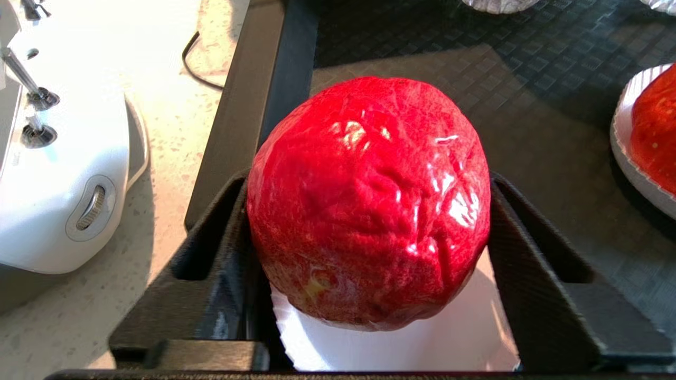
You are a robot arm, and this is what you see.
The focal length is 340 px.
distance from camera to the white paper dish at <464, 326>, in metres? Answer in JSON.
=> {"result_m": 0.129}
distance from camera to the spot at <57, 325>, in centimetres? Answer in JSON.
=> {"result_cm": 14.9}
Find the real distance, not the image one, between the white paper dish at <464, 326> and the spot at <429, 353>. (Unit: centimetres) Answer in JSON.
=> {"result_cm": 1.7}
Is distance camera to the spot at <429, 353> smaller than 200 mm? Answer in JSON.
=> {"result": true}
